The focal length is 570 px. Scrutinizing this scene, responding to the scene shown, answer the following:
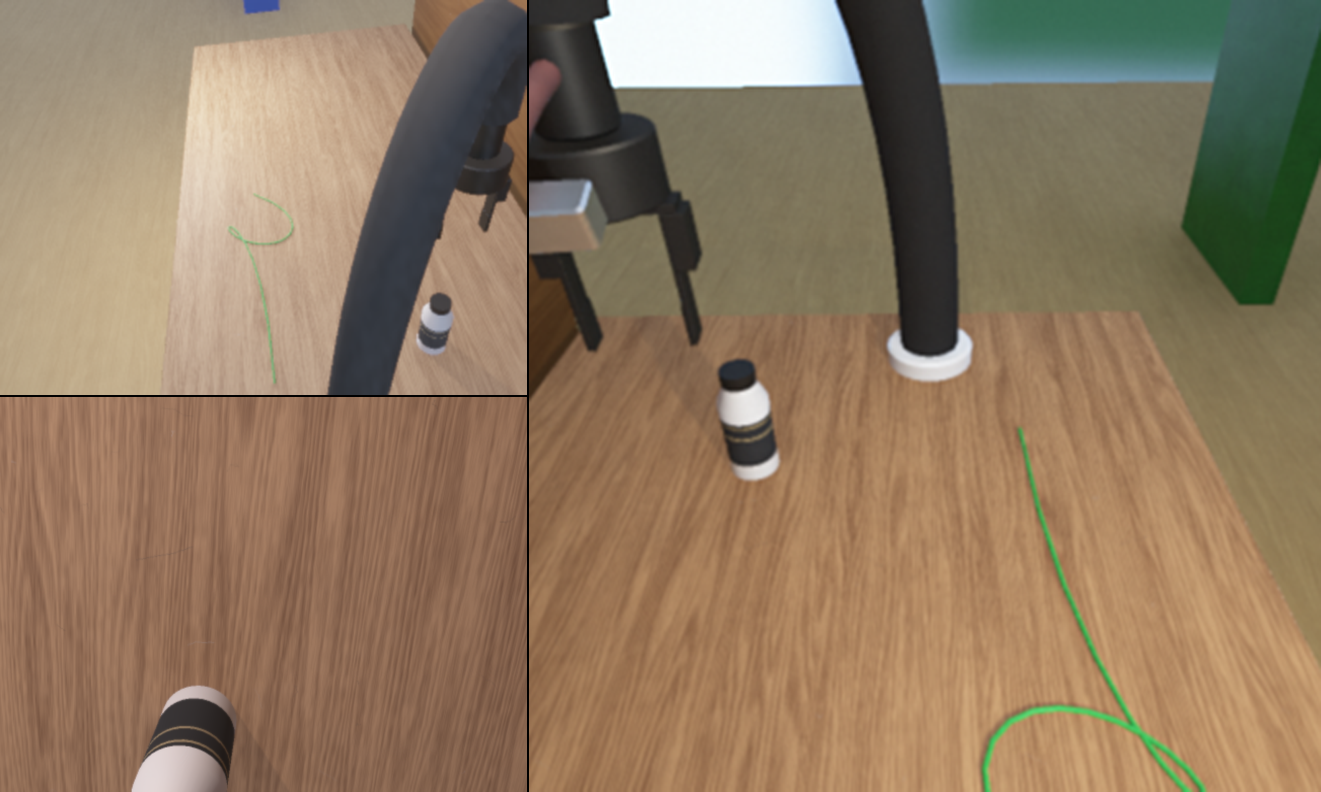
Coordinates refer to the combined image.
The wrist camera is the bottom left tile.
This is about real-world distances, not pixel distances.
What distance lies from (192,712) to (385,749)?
11.7 cm

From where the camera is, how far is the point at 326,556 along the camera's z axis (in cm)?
29.3

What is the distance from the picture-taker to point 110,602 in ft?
1.00

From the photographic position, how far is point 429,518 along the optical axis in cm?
28.6

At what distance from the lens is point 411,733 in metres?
0.32

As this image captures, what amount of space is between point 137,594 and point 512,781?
24.2cm

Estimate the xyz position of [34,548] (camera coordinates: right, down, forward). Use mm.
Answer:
(-120, -24, 296)

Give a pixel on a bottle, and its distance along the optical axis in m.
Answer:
[184,776], 0.243 m

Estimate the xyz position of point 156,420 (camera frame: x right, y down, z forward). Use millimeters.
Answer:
(-52, -85, 276)

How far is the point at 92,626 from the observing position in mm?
308

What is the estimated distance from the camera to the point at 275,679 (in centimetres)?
31.5

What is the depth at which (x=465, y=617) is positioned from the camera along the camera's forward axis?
30.1 centimetres

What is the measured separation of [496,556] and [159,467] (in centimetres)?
17.8

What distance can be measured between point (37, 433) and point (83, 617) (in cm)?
9.7

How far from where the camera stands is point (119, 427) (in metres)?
0.28
